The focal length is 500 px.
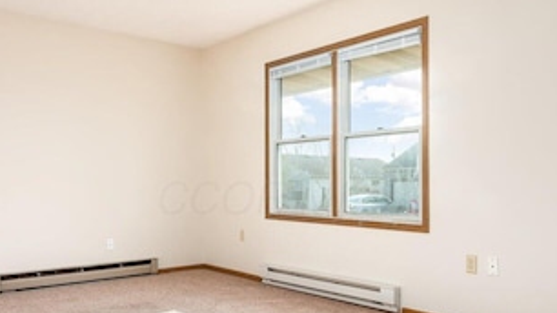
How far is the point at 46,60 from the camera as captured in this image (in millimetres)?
4720

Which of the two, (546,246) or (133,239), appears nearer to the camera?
(546,246)

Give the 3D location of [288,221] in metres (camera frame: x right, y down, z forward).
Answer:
(0.09, 0.62, 4.67)

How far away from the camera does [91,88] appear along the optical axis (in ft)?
16.4

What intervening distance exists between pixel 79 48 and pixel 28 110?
2.62 feet

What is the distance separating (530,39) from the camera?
3041 mm

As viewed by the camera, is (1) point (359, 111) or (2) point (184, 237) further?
(2) point (184, 237)

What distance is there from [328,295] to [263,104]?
2.03 m

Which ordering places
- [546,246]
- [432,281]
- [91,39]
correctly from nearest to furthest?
1. [546,246]
2. [432,281]
3. [91,39]

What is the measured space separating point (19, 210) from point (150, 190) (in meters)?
1.31

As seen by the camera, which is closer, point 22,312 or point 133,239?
point 22,312

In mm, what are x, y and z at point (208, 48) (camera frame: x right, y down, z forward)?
(-808, -1217, 5784)

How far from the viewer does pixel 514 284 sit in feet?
9.87

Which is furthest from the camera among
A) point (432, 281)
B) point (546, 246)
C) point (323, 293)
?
point (323, 293)

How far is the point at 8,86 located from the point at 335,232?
319cm

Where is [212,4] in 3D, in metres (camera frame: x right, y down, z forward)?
(-0.58, -1.30, 4.40)

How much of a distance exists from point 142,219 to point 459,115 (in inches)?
134

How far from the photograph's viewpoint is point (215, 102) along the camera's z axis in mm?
5650

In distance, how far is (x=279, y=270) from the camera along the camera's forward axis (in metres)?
4.52

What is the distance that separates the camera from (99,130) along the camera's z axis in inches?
197

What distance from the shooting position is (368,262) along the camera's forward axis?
12.8 ft

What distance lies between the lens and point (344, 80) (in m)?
4.35

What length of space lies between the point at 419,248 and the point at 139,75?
3434 mm
